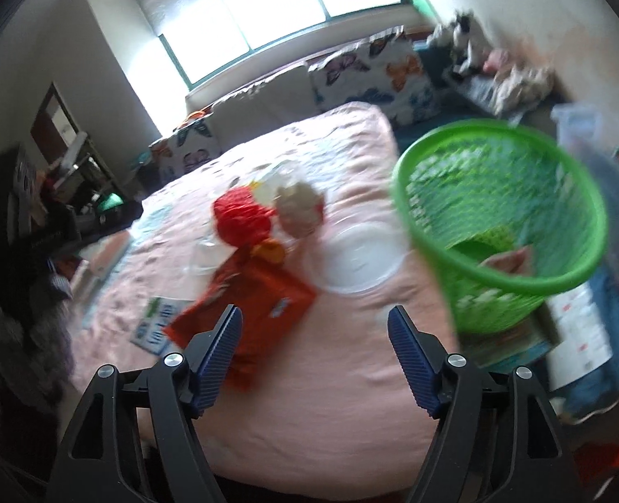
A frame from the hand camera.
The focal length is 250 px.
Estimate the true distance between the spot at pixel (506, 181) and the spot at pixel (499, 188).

It's about 1.9 cm.

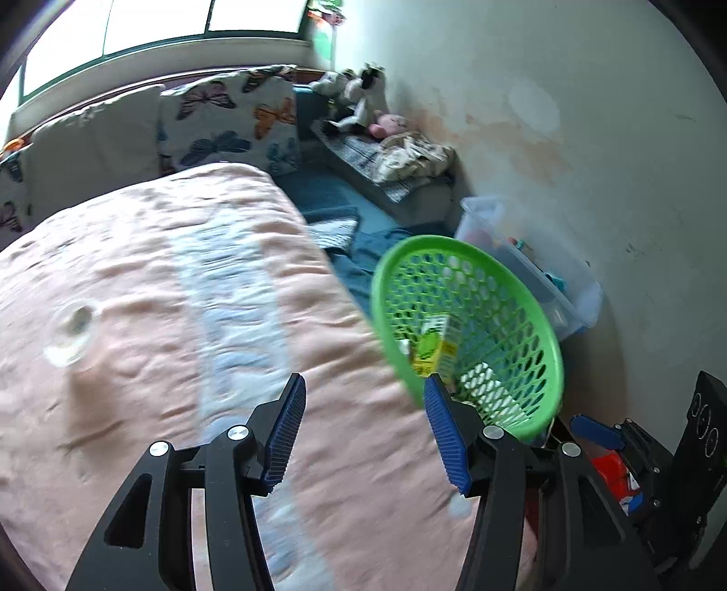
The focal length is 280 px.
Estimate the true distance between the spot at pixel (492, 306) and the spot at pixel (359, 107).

It's about 100.6 cm.

